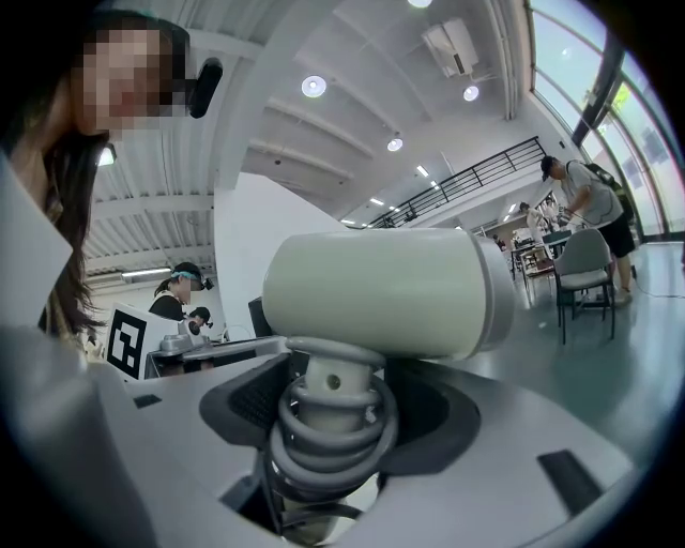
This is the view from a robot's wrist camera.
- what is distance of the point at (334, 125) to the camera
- Somewhere near 384 cm.
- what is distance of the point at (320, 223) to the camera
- Somewhere near 315 cm.
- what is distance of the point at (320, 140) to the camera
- Somewhere near 417 cm.
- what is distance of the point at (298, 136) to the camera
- Somewhere near 381 cm.
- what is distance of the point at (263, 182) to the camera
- Somewhere near 257 cm.
